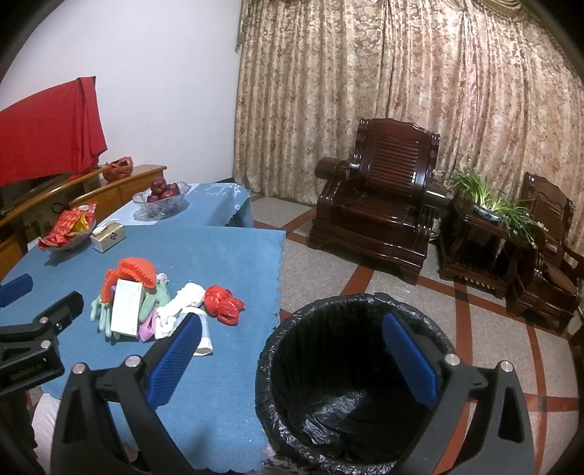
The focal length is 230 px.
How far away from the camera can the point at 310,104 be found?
1.976 metres

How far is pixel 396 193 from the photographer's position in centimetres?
166.5

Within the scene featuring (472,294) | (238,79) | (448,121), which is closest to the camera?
(472,294)

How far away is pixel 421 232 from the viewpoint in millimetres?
1173

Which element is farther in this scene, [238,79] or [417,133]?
[238,79]

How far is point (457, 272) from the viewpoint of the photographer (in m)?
1.283

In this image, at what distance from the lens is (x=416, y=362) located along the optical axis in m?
0.073

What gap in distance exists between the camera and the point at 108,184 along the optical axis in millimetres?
1108

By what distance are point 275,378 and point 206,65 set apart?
9.093 feet

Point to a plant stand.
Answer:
(484,226)

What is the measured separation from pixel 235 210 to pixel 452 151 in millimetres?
1818

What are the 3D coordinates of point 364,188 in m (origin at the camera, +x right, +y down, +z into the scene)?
(0.620, -0.514, 1.799)

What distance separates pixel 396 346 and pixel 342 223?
1.392 m

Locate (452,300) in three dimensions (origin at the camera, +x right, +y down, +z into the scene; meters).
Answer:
(1.037, 0.334, 1.150)

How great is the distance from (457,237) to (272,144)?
2.070m

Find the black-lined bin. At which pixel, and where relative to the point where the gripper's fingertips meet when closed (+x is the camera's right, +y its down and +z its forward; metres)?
(350, 387), offset (0.148, 0.314, 0.346)

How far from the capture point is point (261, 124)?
2311 mm

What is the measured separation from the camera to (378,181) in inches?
67.49

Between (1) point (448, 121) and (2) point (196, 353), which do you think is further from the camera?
(1) point (448, 121)
